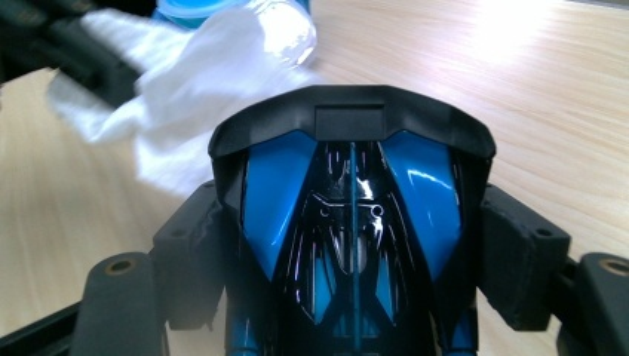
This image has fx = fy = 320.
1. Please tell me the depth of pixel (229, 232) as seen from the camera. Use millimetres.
Roughly 75 millimetres.
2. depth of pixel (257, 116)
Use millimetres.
Roughly 74 millimetres.
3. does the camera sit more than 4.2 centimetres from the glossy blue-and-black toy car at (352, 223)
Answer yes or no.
Yes.
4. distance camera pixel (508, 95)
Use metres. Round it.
Roughly 0.25 metres.
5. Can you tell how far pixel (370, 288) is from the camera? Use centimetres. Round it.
Roughly 7 centimetres.
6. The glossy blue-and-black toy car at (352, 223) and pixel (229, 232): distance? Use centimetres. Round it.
Roughly 3 centimetres.
